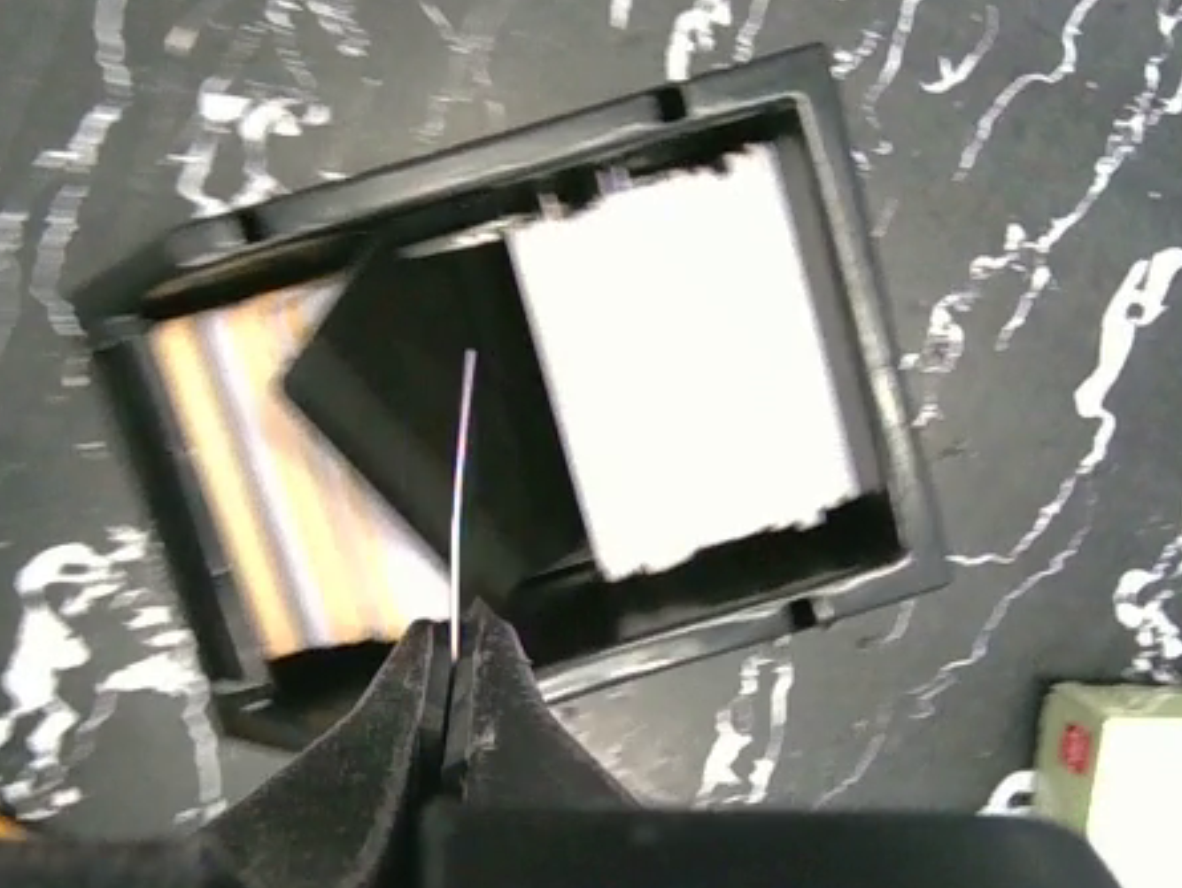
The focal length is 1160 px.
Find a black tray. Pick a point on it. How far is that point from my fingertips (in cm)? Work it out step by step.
Where the fingertips would meet: pixel (456, 645), depth: about 14.9 cm
Black tray: pixel (891, 418), depth: about 25.2 cm
Ahead = object depth - fingertip depth = 25.2 - 14.9 = 10.3 cm
Right of the fingertips: about 9.0 cm
Down from the fingertips: about -3.7 cm
Distance = sqrt(ahead^2 + right^2 + down^2) = sqrt(10.3^2 + 9.0^2 + (-3.7)^2) = 14.2 cm
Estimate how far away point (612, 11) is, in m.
0.305
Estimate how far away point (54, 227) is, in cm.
30.7
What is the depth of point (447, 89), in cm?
30.6
